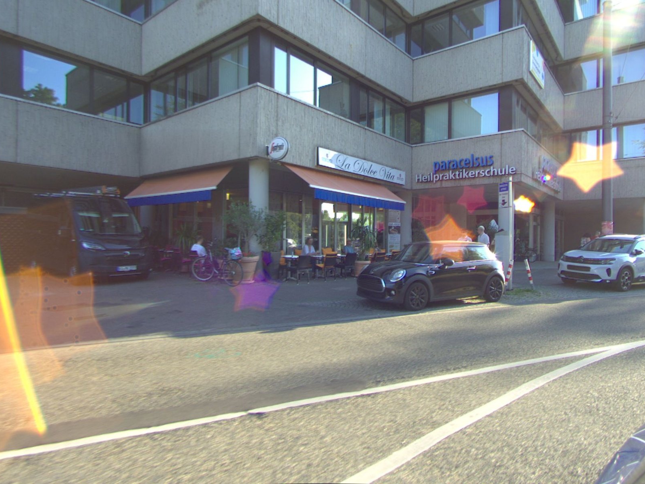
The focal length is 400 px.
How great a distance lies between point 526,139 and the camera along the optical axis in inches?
622

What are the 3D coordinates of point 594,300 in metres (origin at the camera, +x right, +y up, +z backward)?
(6.55, -1.36, -9.69)

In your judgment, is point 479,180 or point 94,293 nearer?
point 94,293

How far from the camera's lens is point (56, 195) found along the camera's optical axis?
13.8 metres

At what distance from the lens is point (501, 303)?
9269mm

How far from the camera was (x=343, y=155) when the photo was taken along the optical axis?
14.2 metres

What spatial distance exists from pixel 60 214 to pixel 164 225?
19.3 feet

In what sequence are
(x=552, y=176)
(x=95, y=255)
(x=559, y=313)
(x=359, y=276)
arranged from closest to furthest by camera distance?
1. (x=559, y=313)
2. (x=359, y=276)
3. (x=95, y=255)
4. (x=552, y=176)

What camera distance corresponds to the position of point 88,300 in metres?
8.69

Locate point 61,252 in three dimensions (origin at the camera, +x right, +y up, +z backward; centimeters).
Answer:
(-732, -28, -1120)

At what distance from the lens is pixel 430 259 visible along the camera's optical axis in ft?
29.6

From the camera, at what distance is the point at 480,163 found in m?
16.6

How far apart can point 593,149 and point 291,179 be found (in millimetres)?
18834

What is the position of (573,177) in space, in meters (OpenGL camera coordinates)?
(14.20, 3.52, -22.66)

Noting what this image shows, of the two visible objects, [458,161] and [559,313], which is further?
[458,161]

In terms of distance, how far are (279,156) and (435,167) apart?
908cm

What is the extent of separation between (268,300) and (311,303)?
1.01 metres

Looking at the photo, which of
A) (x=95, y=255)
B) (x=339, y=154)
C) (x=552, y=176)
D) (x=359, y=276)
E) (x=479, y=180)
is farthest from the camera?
(x=552, y=176)

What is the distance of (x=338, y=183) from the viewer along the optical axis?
13108 mm

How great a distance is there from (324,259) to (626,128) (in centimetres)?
2009

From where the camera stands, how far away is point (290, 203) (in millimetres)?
17504

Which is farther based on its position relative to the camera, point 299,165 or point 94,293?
point 299,165

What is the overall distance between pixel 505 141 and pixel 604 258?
19.9 feet
